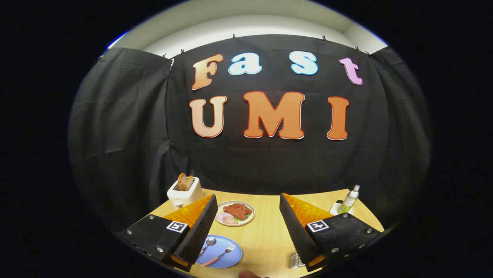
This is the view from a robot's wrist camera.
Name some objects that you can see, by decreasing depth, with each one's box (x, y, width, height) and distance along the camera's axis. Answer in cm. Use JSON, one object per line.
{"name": "orange letter", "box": [189, 96, 38, 42], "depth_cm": 81.5}
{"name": "orange letter", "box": [192, 54, 31, 36], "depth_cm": 74.9}
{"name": "orange letter", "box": [244, 91, 61, 48], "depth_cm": 66.1}
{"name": "orange letter", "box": [327, 97, 22, 43], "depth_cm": 61.6}
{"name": "white toaster", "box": [167, 177, 37, 33], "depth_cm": 41.4}

